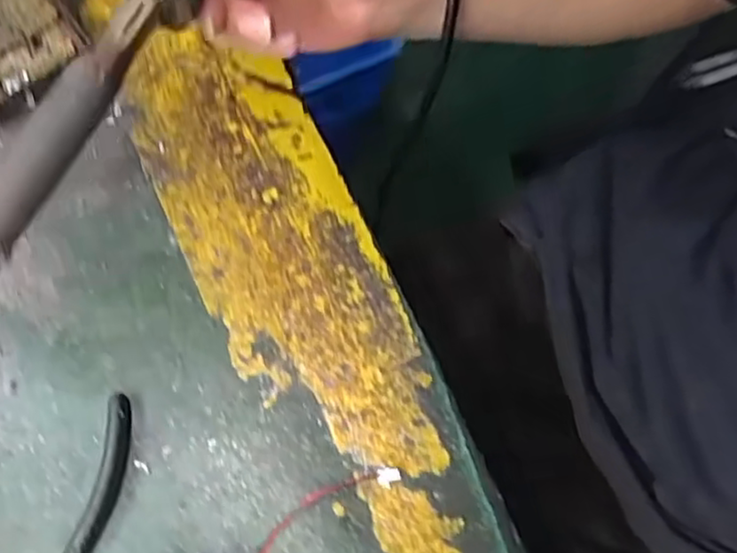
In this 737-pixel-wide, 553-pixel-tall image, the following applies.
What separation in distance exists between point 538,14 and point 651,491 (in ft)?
0.83

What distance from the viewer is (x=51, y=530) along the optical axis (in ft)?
0.87

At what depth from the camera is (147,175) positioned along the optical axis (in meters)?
0.34

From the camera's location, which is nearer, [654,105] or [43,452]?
[43,452]

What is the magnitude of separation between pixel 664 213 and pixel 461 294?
0.12 meters

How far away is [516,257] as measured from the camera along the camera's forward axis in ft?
1.47

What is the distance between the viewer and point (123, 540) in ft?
0.89

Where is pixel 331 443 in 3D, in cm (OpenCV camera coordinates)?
(-1.7, 7.6, 30.4)

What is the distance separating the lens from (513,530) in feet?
0.99

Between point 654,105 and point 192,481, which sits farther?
point 654,105

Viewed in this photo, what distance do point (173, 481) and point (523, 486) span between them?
0.671 feet

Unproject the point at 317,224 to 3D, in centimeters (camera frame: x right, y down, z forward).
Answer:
(-2.7, -2.5, 34.6)

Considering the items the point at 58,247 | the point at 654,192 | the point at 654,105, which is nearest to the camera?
the point at 58,247

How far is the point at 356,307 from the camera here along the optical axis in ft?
1.09

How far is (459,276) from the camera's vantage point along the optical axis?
1.461 ft

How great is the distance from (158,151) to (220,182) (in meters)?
0.04

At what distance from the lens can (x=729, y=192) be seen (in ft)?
1.33

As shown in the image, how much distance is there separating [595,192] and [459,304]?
10.6 cm

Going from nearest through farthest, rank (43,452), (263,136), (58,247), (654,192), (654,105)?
1. (43,452)
2. (58,247)
3. (263,136)
4. (654,192)
5. (654,105)

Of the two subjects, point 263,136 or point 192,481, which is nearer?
point 192,481

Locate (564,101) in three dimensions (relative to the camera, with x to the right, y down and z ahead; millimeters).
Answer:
(179, -163, 730)

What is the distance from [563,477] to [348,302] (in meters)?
0.17

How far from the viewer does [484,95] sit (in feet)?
2.41
